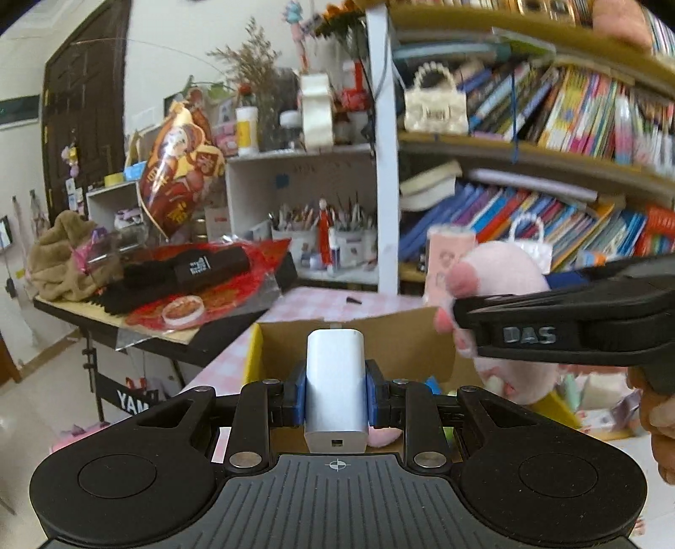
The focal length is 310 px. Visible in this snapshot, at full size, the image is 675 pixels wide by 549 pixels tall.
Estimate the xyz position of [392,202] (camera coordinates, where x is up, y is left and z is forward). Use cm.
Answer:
(16.9, -10.2, 58.6)

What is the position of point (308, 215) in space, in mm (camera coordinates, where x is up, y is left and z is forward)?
(204, 85, 840)

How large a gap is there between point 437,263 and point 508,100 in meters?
0.388

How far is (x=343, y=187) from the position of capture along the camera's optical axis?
0.895 meters

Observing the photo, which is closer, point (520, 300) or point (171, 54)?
point (520, 300)

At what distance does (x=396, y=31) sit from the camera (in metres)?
0.541

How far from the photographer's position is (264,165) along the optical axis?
2.856 feet

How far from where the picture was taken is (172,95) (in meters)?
0.917

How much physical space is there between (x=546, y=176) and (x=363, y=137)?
428 mm

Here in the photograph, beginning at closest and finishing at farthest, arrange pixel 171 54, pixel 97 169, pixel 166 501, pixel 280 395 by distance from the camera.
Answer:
pixel 166 501
pixel 280 395
pixel 171 54
pixel 97 169

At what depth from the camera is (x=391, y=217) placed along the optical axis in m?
0.598

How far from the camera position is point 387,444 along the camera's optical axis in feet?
0.942

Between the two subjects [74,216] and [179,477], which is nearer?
[179,477]

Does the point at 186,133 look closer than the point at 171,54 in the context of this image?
Yes

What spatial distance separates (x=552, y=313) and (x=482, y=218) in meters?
0.610

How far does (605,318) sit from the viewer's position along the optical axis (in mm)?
68

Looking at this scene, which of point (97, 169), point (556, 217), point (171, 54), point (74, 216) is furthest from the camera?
point (97, 169)

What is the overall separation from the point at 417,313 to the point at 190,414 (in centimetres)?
29.6

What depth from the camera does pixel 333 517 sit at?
0.044m

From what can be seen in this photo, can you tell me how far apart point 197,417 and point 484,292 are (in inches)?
5.82

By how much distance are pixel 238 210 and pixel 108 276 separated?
40.6 cm

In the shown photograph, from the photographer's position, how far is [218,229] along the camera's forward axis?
32.81 inches

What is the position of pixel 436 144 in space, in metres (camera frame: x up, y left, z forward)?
(0.313, -0.208, 0.600)
